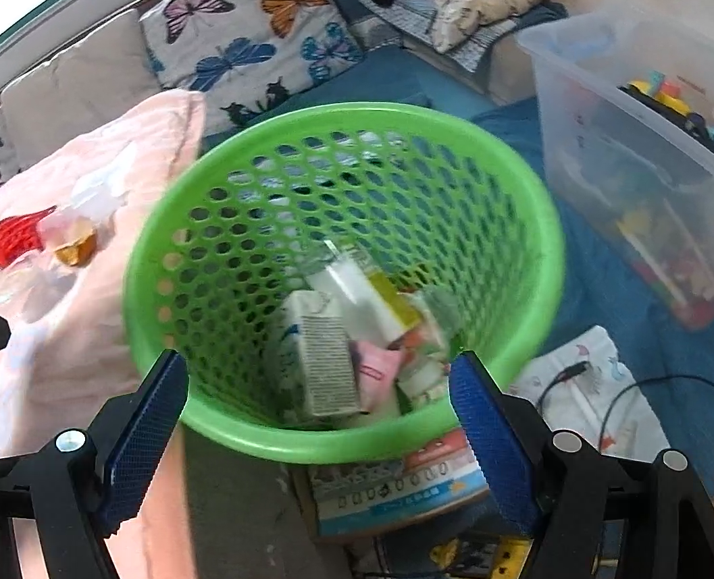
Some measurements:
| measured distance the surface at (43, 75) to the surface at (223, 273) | 1.200m. |
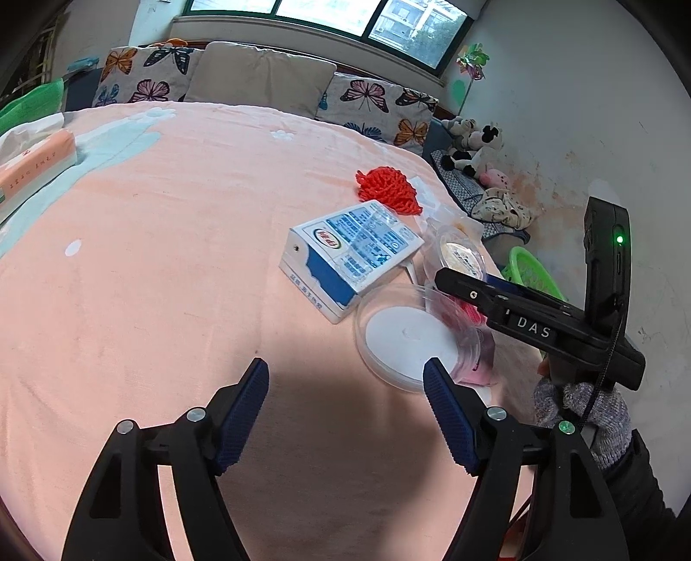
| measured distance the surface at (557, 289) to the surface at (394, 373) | 0.497m. |
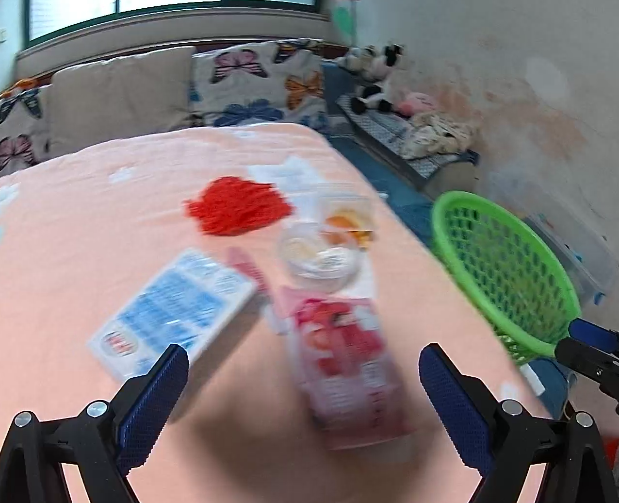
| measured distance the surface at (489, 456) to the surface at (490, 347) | 0.211m. |
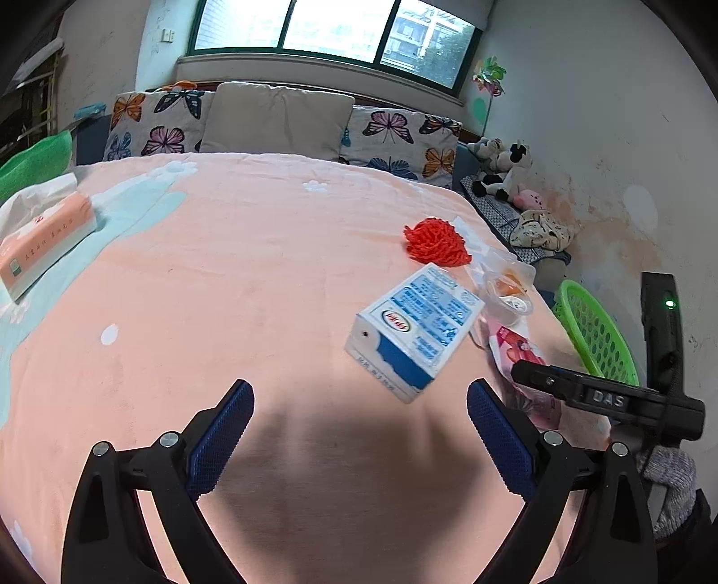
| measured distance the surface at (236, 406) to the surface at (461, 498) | 0.153m. |
